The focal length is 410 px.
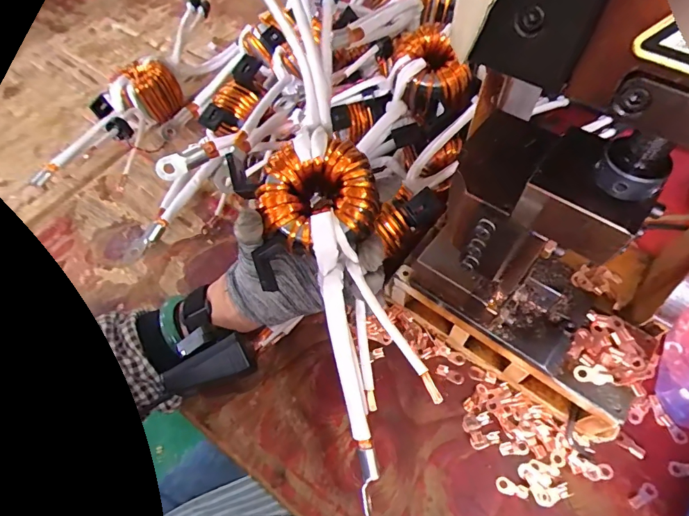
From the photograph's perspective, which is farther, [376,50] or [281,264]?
[376,50]

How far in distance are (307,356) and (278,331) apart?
0.126 feet

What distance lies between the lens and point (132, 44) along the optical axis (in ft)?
2.387

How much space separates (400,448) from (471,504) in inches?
2.69

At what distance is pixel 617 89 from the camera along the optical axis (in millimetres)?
161

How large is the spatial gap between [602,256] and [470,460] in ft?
0.732

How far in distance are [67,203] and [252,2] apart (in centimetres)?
51.9

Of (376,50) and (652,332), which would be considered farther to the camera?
(376,50)

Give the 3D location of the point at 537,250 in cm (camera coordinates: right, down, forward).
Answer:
(11.3, -0.4, 24.0)

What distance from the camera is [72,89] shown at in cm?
66.9

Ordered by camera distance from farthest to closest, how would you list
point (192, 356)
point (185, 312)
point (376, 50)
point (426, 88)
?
1. point (376, 50)
2. point (426, 88)
3. point (185, 312)
4. point (192, 356)

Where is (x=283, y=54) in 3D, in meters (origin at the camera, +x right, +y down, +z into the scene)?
(-0.071, -0.237, 0.476)

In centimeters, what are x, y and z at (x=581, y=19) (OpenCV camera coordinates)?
(8.8, -8.9, 15.3)

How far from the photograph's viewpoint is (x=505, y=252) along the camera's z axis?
25.4 centimetres

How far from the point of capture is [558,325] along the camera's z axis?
33.4cm

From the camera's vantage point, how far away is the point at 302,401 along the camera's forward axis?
38.1 cm

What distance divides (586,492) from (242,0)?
88.8cm

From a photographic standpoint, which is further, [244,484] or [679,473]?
[244,484]

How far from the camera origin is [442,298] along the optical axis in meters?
0.348

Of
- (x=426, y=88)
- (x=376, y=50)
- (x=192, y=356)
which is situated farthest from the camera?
(x=376, y=50)

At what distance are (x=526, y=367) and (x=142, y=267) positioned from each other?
0.413 meters

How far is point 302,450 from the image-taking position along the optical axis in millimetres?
356

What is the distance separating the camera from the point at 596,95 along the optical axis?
0.167 m
